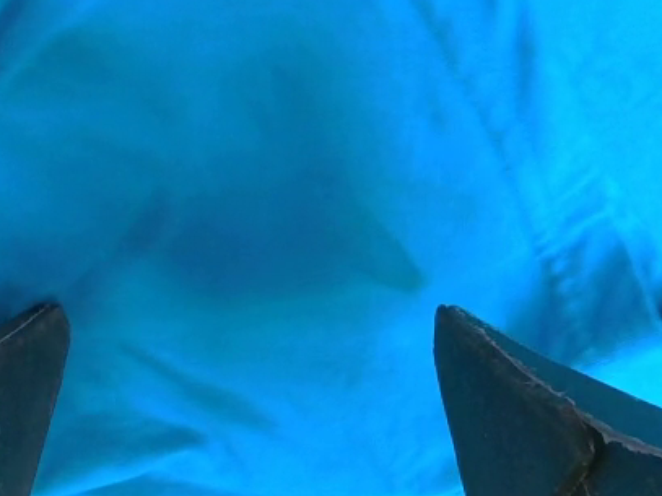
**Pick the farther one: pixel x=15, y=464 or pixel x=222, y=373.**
pixel x=222, y=373

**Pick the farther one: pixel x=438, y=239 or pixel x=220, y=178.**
pixel x=438, y=239

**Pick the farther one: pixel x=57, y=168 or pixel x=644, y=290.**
pixel x=644, y=290

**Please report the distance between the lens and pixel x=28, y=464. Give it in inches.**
4.8

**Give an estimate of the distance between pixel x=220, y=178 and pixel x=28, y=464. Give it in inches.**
2.8

